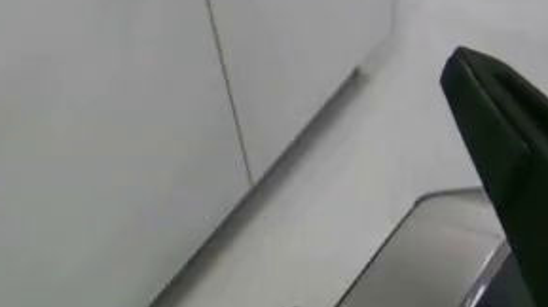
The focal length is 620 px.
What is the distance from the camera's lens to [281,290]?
92.0 centimetres

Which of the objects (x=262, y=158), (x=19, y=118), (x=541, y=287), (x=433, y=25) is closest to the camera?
(x=541, y=287)

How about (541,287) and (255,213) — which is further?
(255,213)

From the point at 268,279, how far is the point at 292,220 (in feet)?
0.335

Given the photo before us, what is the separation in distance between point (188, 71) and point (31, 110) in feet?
0.668

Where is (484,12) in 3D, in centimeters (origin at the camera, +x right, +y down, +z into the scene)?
(38.0, -26.2, 120.5)

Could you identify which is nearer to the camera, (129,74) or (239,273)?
(129,74)

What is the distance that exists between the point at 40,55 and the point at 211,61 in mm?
239

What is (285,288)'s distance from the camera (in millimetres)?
922

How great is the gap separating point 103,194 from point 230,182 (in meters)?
0.235

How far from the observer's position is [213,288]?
0.925 meters

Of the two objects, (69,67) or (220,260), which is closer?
(69,67)

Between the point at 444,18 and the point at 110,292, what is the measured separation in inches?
32.04

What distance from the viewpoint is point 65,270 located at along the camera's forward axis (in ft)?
2.068

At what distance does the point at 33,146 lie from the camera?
531 mm

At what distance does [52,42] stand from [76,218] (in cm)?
19.7

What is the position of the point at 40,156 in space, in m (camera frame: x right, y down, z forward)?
(-0.212, 0.003, 0.543)

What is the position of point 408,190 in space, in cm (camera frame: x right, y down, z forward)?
(20.0, 5.5, 100.3)

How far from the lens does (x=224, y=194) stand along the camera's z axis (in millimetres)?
840

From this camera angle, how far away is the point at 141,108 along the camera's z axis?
0.633 meters

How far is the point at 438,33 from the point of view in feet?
3.881

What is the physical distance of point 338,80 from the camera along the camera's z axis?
985 mm

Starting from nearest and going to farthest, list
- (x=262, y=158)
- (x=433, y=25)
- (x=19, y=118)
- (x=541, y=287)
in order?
(x=541, y=287) → (x=19, y=118) → (x=262, y=158) → (x=433, y=25)
